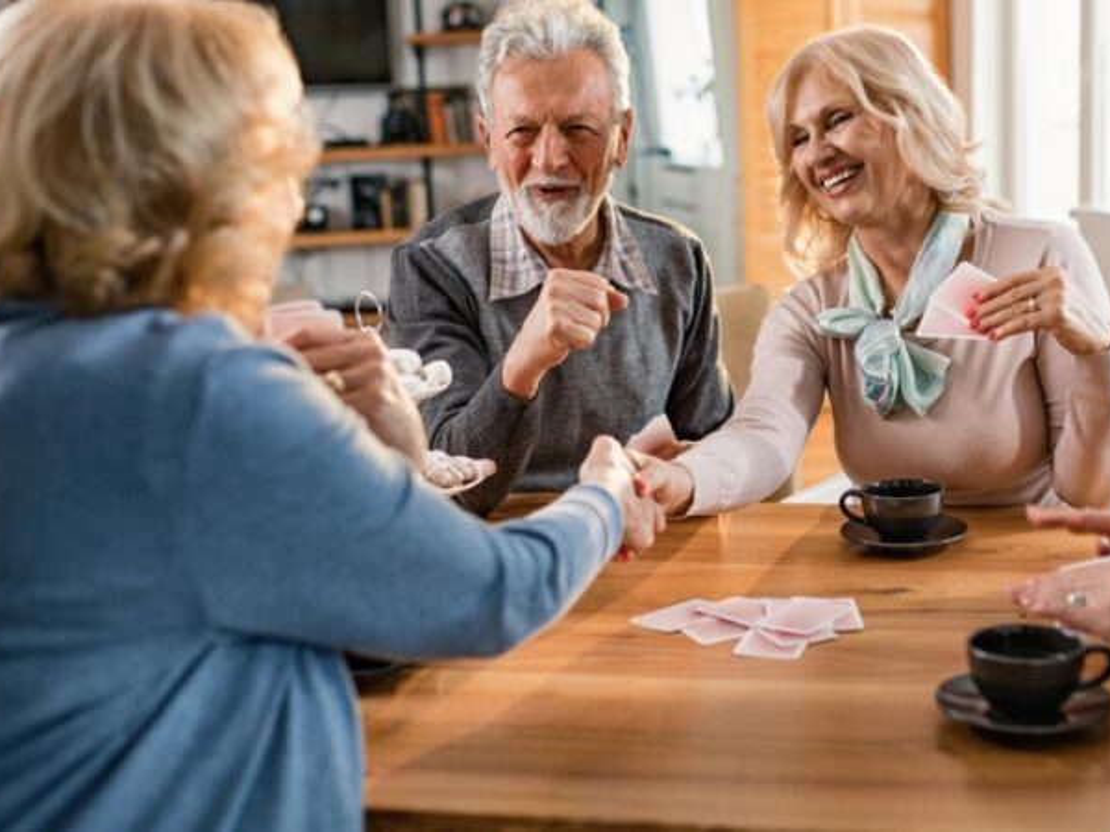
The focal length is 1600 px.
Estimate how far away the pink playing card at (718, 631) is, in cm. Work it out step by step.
Edges: (681, 631), (746, 631)
Actual size ~ 6.9 cm
Size in the image = 746 - 681 = 65 px
Distance from the camera = focal length * actual size / size in the image = 1600 * 6.9 / 65 = 169.8 cm
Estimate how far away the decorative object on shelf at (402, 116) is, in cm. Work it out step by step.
Edges: (402, 88), (402, 143)
Actual size ~ 28.4 cm
Size in the image = 143 - 88 = 55 px
Distance from the camera = focal length * actual size / size in the image = 1600 * 28.4 / 55 = 826.2 cm
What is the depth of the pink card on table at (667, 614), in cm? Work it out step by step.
Edges: (630, 622), (704, 599)
Actual size ~ 8.4 cm
Size in the image = sqrt((704 - 630)**2 + (622 - 599)**2) = 77 px
Distance from the camera = focal length * actual size / size in the image = 1600 * 8.4 / 77 = 174.5 cm
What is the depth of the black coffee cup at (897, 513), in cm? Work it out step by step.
Edges: (838, 506), (943, 506)
Actual size ~ 12.6 cm
Size in the image = 943 - 838 = 105 px
Distance from the camera = focal length * actual size / size in the image = 1600 * 12.6 / 105 = 192.0 cm
